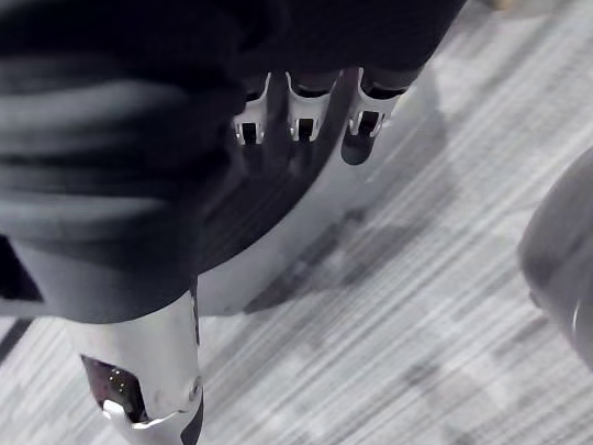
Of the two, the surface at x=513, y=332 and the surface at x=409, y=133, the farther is the surface at x=409, y=133.
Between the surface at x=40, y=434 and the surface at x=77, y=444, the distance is 24.2 cm.
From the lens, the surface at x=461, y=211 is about 57.2 cm away.
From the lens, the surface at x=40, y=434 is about 100.0 cm away.
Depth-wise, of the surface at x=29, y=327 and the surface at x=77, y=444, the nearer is the surface at x=77, y=444.
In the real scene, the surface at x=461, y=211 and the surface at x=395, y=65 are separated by 54.5 cm, point to point.
